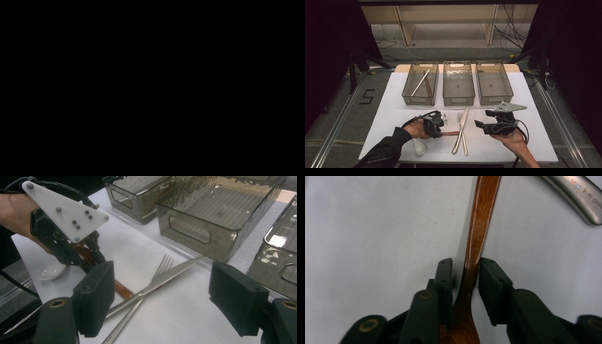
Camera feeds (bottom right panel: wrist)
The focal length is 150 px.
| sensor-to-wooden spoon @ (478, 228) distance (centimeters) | 10.3 |
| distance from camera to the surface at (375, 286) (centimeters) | 11.0 |
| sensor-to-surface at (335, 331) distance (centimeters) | 11.2 |
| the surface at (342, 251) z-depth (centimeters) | 10.9 |
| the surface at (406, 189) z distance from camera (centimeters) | 10.6 |
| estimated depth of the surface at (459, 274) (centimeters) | 10.5 |
